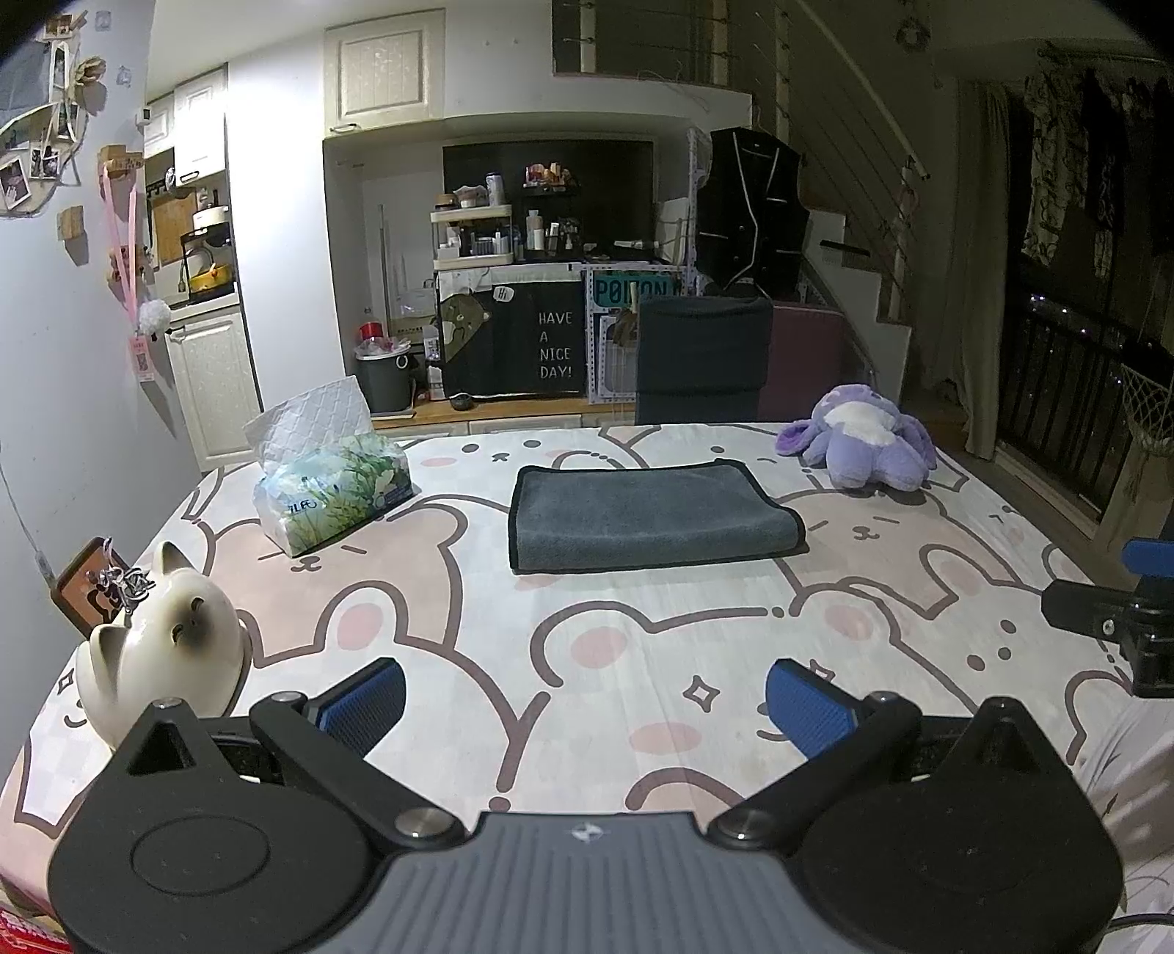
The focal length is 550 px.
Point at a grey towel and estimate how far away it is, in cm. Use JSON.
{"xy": [572, 521], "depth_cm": 57.0}
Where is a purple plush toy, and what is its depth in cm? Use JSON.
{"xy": [858, 432], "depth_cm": 64.8}
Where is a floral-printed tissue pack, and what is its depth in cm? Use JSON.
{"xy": [340, 485], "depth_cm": 54.4}
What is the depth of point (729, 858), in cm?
5.3
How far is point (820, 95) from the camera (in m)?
1.585
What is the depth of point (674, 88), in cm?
153.5
